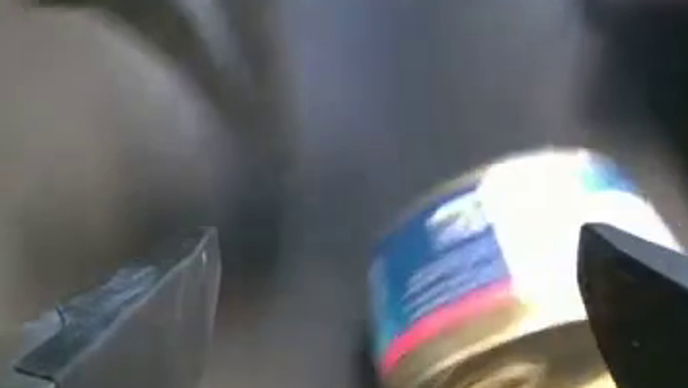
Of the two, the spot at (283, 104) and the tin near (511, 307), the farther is the spot at (283, 104).
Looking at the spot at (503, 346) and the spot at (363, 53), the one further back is the spot at (363, 53).
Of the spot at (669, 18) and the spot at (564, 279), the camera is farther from the spot at (669, 18).
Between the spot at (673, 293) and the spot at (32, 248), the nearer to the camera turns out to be the spot at (673, 293).
